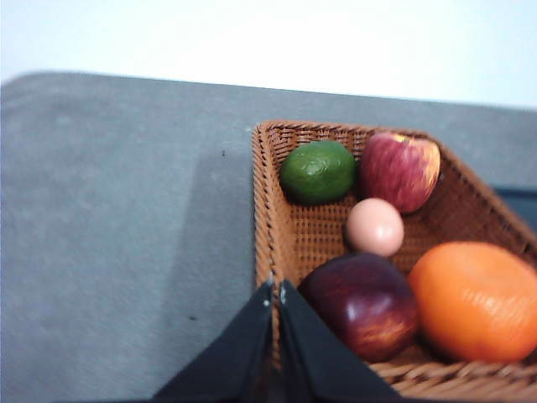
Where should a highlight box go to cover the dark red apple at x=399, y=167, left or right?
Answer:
right
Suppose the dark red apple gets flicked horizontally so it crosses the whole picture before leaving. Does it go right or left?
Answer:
left
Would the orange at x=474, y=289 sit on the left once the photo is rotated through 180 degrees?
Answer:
yes
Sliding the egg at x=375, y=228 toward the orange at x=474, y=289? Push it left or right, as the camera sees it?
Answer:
right
